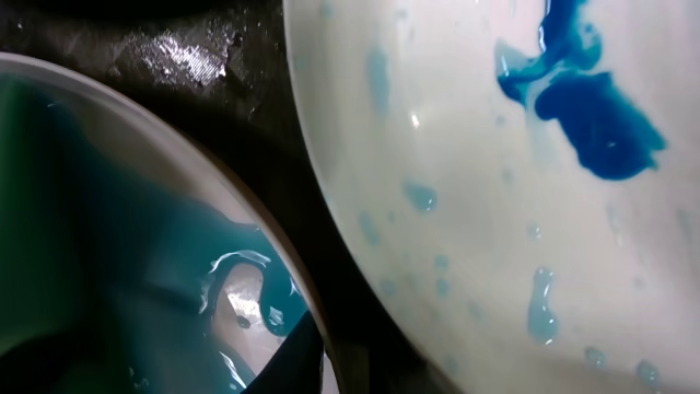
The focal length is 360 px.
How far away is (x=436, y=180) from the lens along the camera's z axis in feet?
0.278

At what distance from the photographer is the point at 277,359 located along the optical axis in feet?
0.216

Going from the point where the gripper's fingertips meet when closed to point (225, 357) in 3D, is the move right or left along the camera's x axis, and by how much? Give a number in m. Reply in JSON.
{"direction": "left", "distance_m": 0.038}

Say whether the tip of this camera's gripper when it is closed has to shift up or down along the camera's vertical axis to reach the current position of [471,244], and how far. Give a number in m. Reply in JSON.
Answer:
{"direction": "up", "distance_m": 0.023}

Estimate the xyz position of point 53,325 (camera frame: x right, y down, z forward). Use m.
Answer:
(-0.087, 0.039, 0.104)

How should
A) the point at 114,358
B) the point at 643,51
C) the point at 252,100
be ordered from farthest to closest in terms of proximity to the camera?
the point at 114,358 → the point at 252,100 → the point at 643,51

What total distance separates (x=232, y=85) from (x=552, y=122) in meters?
0.078

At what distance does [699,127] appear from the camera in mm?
72

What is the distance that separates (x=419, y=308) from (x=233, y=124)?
68 mm

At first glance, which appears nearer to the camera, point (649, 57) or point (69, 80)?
point (649, 57)

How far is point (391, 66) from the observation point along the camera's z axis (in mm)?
82

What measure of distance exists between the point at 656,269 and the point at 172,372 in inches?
5.56

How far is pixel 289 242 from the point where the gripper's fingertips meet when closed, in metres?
0.027

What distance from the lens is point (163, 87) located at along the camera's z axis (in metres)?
0.098

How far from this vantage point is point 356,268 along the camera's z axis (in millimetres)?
95

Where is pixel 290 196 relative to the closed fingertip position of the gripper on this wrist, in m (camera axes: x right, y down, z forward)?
(-0.015, -0.035, 0.000)

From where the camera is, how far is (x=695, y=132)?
0.072 m

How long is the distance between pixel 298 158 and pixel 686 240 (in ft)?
0.297

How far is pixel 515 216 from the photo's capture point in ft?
0.277

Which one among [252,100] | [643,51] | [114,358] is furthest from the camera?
[114,358]

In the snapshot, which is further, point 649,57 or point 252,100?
point 252,100

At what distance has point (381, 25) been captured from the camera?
8.1 cm

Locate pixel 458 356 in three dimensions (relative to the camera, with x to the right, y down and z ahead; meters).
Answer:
(0.028, 0.041, 0.090)

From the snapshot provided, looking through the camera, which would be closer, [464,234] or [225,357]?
[464,234]

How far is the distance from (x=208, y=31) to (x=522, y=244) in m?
0.096

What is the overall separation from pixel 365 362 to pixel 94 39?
11.9cm

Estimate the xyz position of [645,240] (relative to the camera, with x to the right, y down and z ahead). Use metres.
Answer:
(0.067, 0.010, 0.079)
